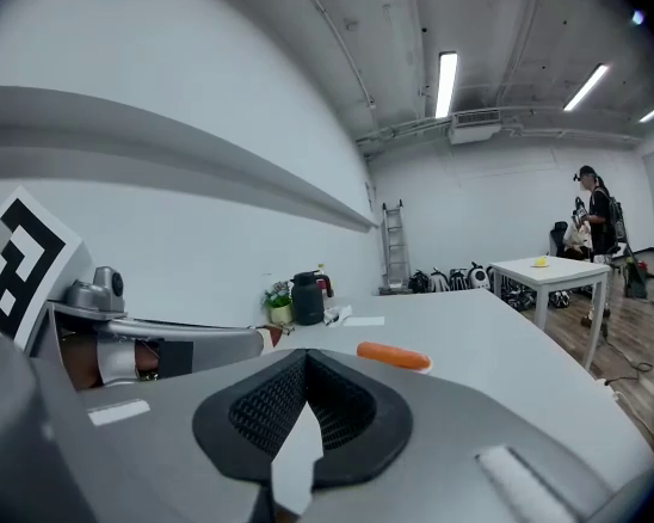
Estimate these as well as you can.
The range from the camera to the food seen at (x=395, y=357) is 37 cm.
Of the point at (x=446, y=256) and the point at (x=167, y=300), nearest the camera position is the point at (x=167, y=300).
A string stretched from the point at (x=160, y=220) to the food seen at (x=395, y=357) would measure 74 cm.
The depth of the point at (x=340, y=258) is 173 cm.
